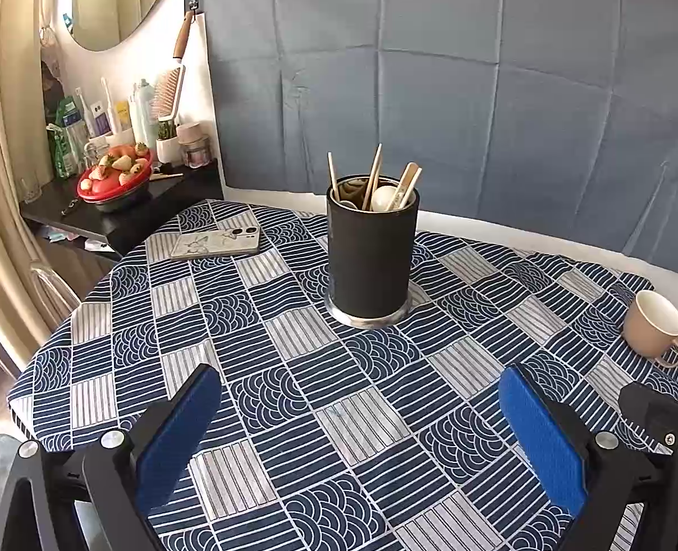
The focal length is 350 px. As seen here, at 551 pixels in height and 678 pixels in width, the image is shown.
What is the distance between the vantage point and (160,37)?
58.7cm

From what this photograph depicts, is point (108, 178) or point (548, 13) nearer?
point (548, 13)

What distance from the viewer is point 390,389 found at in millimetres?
364

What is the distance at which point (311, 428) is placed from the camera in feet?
1.080

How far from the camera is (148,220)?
605 millimetres

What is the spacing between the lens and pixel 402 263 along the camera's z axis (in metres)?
0.400

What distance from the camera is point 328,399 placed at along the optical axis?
1.169ft

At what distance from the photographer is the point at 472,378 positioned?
37.0 cm

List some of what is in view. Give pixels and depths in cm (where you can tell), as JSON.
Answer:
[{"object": "beige cup", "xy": [651, 322]}, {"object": "phone", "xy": [216, 243], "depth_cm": 57.9}, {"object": "black cylindrical holder", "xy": [372, 252], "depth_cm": 37.5}, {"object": "white spoon", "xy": [385, 196], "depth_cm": 40.9}, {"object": "dark shelf", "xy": [95, 211], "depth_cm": 59.1}]

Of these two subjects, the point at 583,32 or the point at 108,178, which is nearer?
the point at 583,32

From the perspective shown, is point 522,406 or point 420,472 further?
point 420,472

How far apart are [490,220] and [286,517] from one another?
600mm

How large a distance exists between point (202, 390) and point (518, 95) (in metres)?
0.600

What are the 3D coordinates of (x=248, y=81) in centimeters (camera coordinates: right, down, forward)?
(-19.1, -39.9, 61.6)

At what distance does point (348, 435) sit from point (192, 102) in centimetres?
76.2

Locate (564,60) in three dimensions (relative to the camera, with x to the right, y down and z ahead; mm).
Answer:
(363, -351, 392)

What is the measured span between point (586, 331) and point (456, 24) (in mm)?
526

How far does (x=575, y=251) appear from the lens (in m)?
0.564
